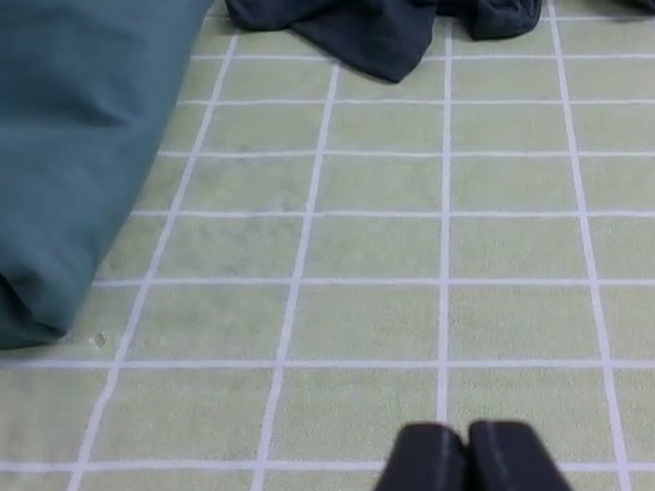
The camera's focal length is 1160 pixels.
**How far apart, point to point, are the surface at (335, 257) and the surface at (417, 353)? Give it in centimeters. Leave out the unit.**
5

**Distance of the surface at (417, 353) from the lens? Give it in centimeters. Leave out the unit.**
35

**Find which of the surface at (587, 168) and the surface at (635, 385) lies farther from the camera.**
surface at (587, 168)

